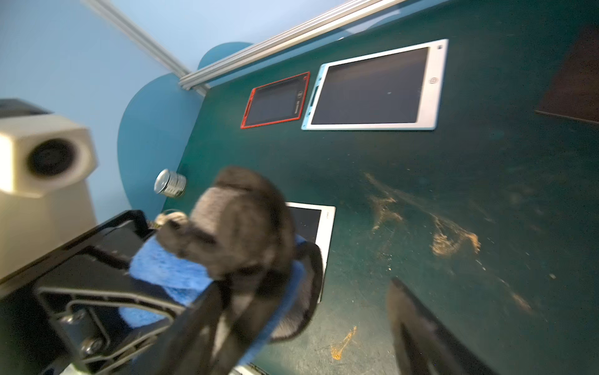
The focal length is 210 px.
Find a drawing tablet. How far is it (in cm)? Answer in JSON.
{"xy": [377, 91], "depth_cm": 45.2}
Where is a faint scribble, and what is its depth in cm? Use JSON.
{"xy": [338, 348], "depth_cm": 32.2}
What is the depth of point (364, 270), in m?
0.34
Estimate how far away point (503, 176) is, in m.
0.30
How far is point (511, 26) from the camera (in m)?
0.36
